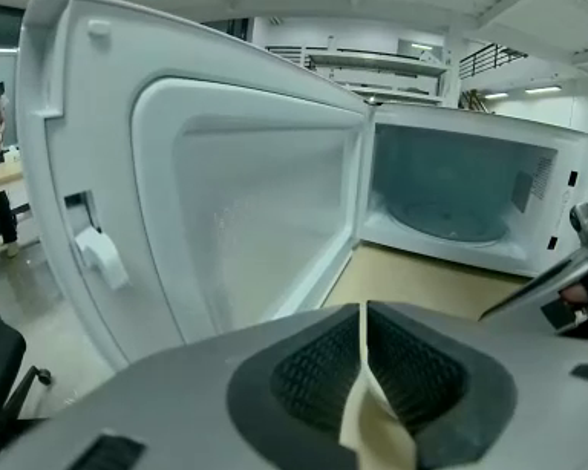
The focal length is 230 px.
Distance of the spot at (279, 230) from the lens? 0.192 meters
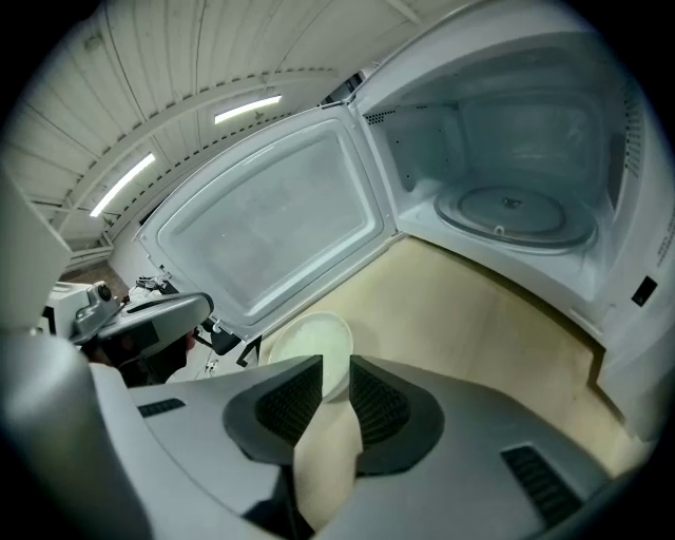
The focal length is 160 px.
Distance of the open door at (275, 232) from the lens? 0.223 meters
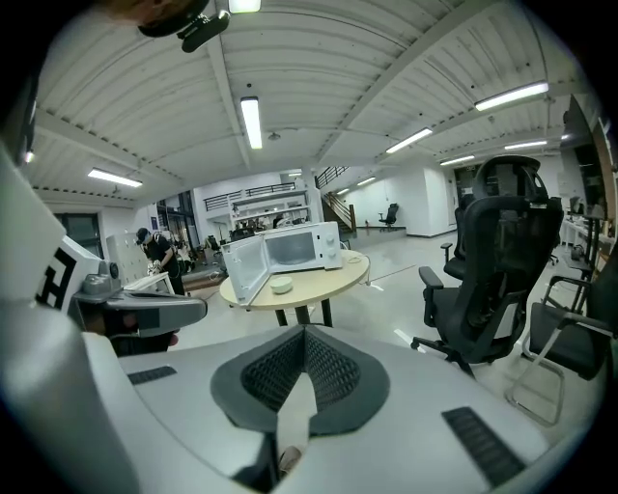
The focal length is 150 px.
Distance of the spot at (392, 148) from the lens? 2.666 meters
